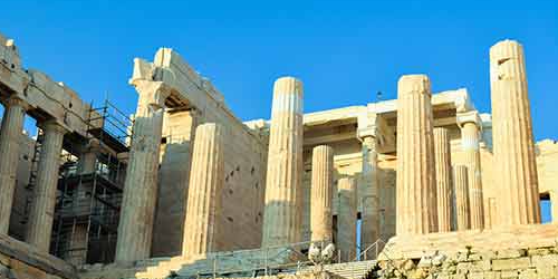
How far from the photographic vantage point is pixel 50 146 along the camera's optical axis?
3745 centimetres

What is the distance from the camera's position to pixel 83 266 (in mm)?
34448

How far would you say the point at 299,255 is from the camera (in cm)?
3128

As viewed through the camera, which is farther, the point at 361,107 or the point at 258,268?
the point at 361,107

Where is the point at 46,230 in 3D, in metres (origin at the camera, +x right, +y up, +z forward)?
(-8.76, -3.43, 35.82)

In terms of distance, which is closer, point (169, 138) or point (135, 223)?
point (135, 223)

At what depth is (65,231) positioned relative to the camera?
39970mm

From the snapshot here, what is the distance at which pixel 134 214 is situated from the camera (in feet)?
115

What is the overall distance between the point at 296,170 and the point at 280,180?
835 mm

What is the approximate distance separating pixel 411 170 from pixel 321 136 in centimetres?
1707

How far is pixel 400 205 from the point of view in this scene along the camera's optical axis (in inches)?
1161

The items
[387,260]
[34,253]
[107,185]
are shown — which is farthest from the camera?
[107,185]

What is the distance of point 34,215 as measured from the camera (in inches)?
1403

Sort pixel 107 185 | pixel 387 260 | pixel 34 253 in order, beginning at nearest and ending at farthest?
pixel 387 260, pixel 34 253, pixel 107 185

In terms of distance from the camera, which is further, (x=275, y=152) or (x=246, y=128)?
(x=246, y=128)

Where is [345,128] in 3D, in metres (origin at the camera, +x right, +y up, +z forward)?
(3.23, 0.52, 46.36)

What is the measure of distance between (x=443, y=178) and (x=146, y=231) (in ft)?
36.0

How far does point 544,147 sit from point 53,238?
22078 mm

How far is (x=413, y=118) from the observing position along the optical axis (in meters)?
30.8

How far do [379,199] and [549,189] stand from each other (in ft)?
25.0

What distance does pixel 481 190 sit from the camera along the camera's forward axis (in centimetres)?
3798

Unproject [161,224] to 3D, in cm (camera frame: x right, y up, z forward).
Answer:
(-494, -358, 3993)

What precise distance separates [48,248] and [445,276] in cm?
1715
